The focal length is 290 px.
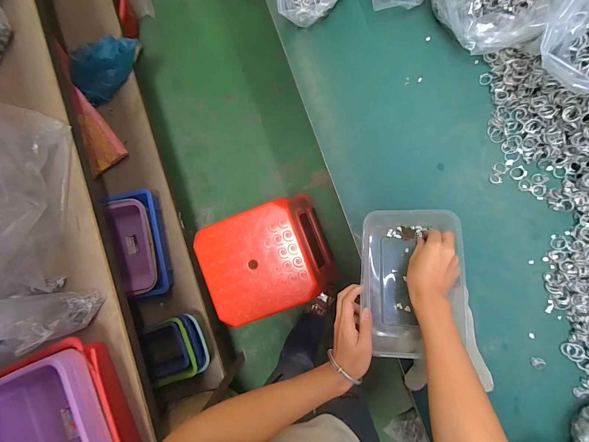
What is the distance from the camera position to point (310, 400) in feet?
1.28

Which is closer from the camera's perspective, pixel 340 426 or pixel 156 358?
pixel 340 426

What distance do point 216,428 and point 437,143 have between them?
0.54m

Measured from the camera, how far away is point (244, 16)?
4.081 ft

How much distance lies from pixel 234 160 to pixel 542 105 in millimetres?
1063

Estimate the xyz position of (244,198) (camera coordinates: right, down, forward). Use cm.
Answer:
(-22.4, -10.0, 127.1)

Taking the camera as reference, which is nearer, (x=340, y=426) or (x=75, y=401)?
(x=340, y=426)

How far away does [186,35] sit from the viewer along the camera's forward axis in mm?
1279

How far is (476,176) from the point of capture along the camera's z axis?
0.49 m

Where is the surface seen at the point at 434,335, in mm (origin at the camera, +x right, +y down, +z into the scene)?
(180, 148, 370)

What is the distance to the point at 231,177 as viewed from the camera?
4.190 feet

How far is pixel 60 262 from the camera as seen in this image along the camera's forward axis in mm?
685

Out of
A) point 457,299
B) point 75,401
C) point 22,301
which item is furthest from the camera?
point 22,301

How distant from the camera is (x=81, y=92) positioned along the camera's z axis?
1019 mm

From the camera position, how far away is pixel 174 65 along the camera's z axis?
4.191 ft

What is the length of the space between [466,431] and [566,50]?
50.9 centimetres

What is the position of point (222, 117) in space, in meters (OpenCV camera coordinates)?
(-0.319, -0.457, 1.262)

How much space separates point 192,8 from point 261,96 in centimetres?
49.7

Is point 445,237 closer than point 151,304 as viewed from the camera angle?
Yes

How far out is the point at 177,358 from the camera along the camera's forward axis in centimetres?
102.4

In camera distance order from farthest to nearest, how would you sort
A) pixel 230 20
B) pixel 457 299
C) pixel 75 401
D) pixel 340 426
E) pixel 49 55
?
pixel 230 20, pixel 49 55, pixel 75 401, pixel 340 426, pixel 457 299

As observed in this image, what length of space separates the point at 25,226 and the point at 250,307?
1.881ft

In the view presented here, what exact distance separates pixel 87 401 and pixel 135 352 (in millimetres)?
143
